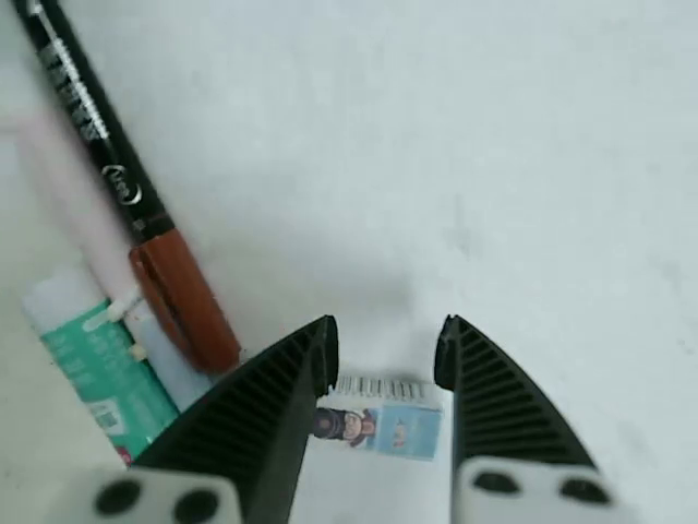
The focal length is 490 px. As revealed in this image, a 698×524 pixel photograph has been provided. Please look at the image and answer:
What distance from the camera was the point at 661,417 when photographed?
0.159m

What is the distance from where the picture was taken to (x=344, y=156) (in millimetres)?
137

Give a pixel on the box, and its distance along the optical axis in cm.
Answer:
[381,428], 14.6 cm

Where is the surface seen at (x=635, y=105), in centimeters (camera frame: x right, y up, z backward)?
(7.3, 4.1, -13.0)

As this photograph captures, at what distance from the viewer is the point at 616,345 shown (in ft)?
0.497

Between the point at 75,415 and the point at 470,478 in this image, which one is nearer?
the point at 470,478

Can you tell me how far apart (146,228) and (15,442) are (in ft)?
0.346

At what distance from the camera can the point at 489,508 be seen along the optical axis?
0.234 feet

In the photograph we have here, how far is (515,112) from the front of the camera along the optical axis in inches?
5.18

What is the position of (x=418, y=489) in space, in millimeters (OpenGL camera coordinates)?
(21, -82, -179)

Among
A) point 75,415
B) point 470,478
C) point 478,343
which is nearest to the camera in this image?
point 470,478

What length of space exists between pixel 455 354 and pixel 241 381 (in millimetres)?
49

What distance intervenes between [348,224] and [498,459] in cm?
7.9

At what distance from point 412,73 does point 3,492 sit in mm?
207

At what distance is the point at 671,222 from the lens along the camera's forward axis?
139mm

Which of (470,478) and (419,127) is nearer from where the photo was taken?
(470,478)

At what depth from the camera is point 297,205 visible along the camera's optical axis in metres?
0.142

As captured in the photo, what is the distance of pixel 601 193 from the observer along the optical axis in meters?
0.137
